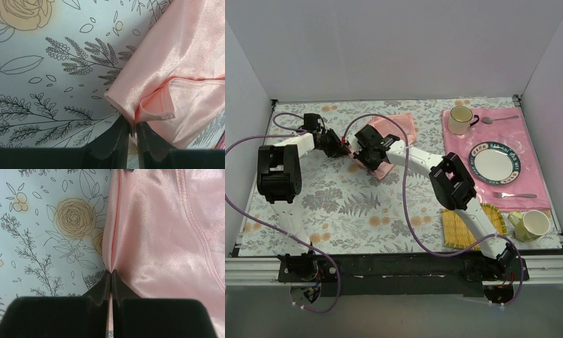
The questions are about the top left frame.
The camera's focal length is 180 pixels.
Operator: how far is the napkin at column 206, row 39 off the gripper centerline, left or right? Report lengths in inches.
Robot: 3.1 inches to the right
Operator: How far from the camera would you say the napkin at column 206, row 39 is? Report lengths in inches.
Robot: 7.4 inches
